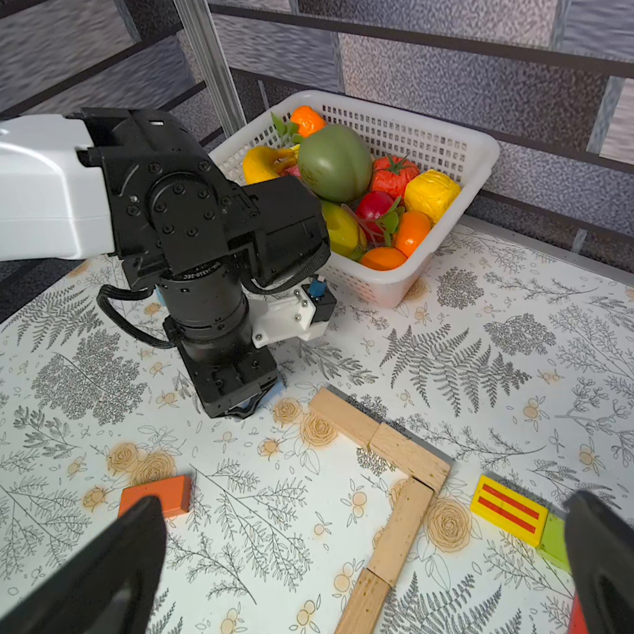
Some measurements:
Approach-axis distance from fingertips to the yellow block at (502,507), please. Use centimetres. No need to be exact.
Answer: 17 cm.
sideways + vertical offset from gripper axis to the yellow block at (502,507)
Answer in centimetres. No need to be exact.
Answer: 12 cm to the right, then 22 cm down.
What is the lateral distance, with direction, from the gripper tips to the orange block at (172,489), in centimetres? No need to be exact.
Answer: 18 cm to the left.
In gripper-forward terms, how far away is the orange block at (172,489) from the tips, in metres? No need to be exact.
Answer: 0.20 m.
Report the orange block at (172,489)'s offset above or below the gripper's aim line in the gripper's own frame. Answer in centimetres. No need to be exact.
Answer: 24 cm down.
